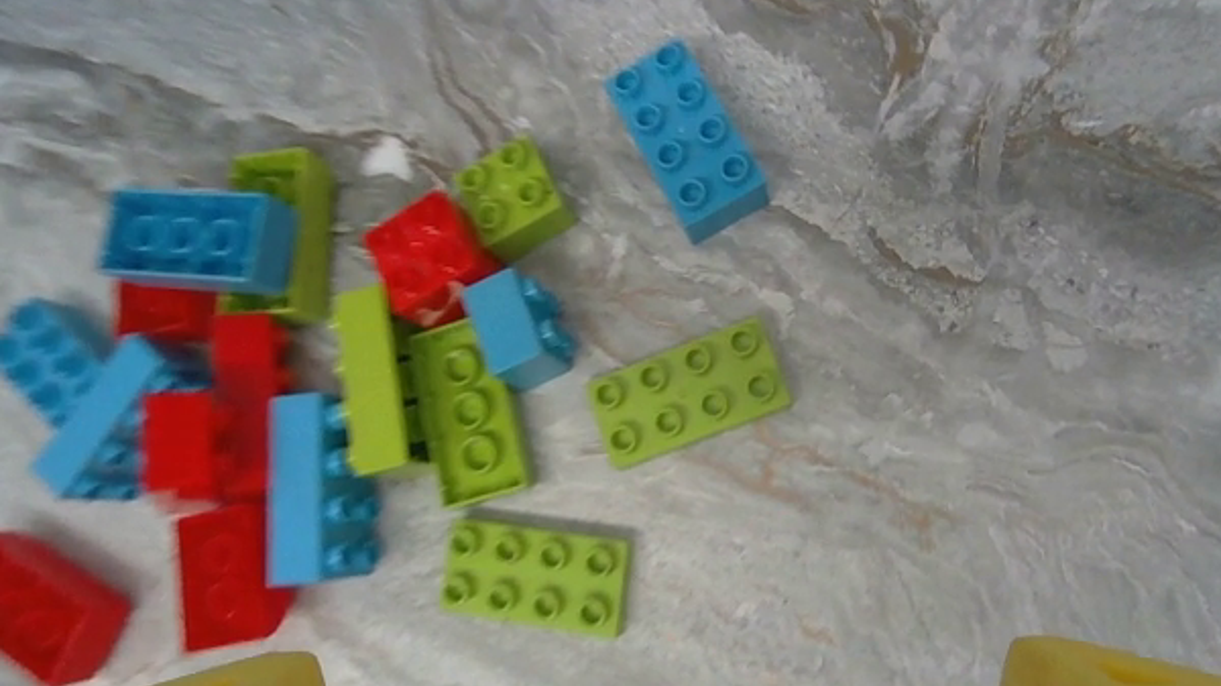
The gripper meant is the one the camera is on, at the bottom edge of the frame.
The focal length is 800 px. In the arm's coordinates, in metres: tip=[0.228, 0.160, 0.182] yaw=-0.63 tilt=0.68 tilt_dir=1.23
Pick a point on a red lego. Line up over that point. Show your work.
Red lego: at (62, 615)
Going straight down, the gripper lands at: (780, 592)
Error right in the image ≈ -0.262 m
Error up in the image ≈ -0.006 m
Image right, in the arm's axes = (cos(yaw), sin(yaw)) = (cos(-0.63), sin(-0.63)) = (0.808, -0.589)
Image up, in the arm's axes = (-sin(yaw), cos(yaw)) = (0.589, 0.808)
Move = error right · image right + error up · image up = -0.262 · (0.808, -0.589) + (-0.006) · (0.589, 0.808) = (-0.215, 0.149) m
Goal = tip + move = (0.228, 0.160) + (-0.215, 0.149) = (0.013, 0.309) m
Distance to move = √((-0.215)² + 0.149²) = 0.262 m
Lined up before the move (within 0.02 m)? 0.262 ≥ 0.02, so no
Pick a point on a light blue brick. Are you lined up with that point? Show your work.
Light blue brick: at (322, 507)
Going straight down, the gripper lands at: (780, 592)
Error right in the image ≈ -0.146 m
Error up in the image ≈ 0.029 m
Image right, in the arm's axes = (cos(yaw), sin(yaw)) = (cos(-0.63), sin(-0.63)) = (0.808, -0.589)
Image up, in the arm's axes = (-sin(yaw), cos(yaw)) = (0.589, 0.808)
Move = error right · image right + error up · image up = -0.146 · (0.808, -0.589) + 0.029 · (0.589, 0.808) = (-0.101, 0.109) m
Goal = tip + move = (0.228, 0.160) + (-0.101, 0.109) = (0.127, 0.269) m
Distance to move = √((-0.101)² + 0.109²) = 0.149 m
Lined up (within 0.02 m)? 0.149 ≥ 0.02, so no
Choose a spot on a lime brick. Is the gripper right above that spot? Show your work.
Lime brick: at (717, 381)
Going straight down, the gripper lands at: (780, 592)
Error right in the image ≈ -0.016 m
Error up in the image ≈ 0.068 m
Image right, in the arm's axes = (cos(yaw), sin(yaw)) = (cos(-0.63), sin(-0.63)) = (0.808, -0.589)
Image up, in the arm's axes = (-sin(yaw), cos(yaw)) = (0.589, 0.808)
Move = error right · image right + error up · image up = -0.016 · (0.808, -0.589) + 0.068 · (0.589, 0.808) = (0.027, 0.064) m
Goal = tip + move = (0.228, 0.160) + (0.027, 0.064) = (0.255, 0.224) m
Distance to move = √(0.027² + 0.064²) = 0.069 m
Lined up (within 0.02 m)? 0.069 ≥ 0.02, so no
